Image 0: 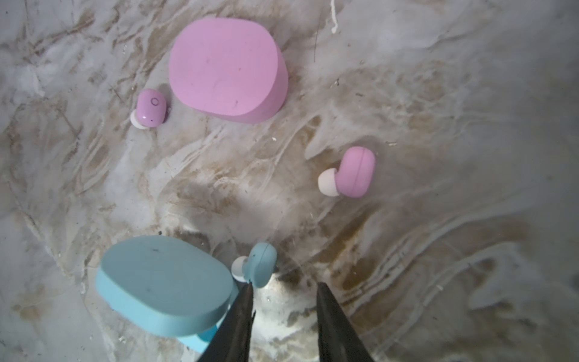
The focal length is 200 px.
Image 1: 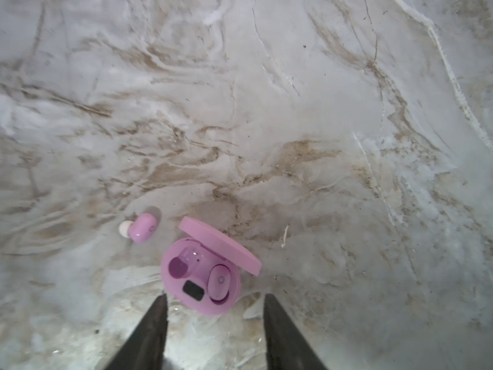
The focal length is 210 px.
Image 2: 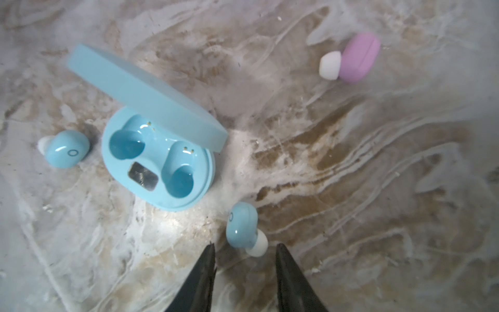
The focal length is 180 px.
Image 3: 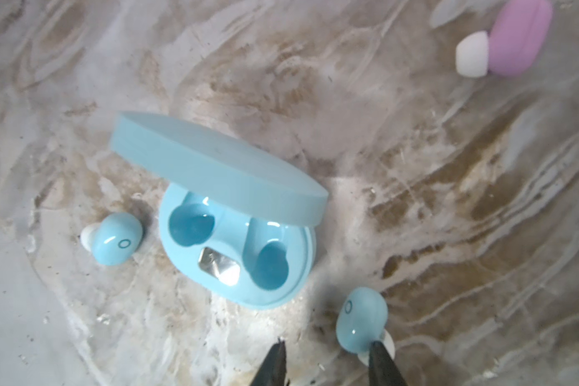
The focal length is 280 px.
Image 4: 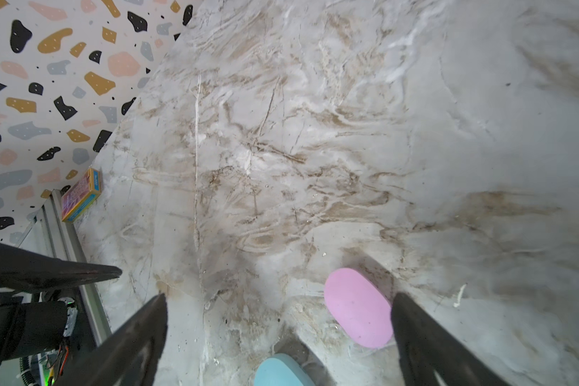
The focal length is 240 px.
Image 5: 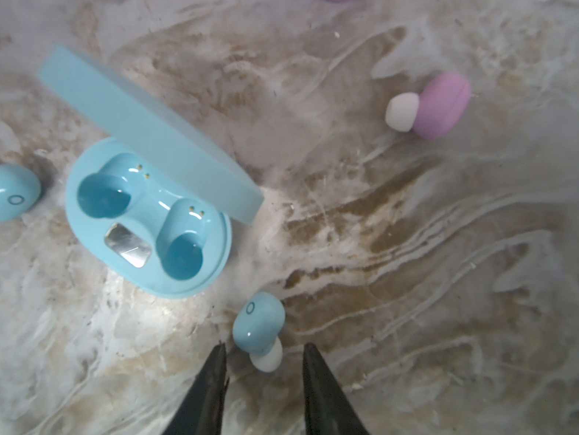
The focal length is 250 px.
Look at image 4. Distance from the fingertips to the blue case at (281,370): 0.153 meters.
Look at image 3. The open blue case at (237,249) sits 0.045 meters from the gripper's fingertips.
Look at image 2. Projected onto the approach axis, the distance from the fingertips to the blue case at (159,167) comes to 0.012 meters.
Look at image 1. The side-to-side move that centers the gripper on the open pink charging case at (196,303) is 0.012 meters left.
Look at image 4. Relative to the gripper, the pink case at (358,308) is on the right.
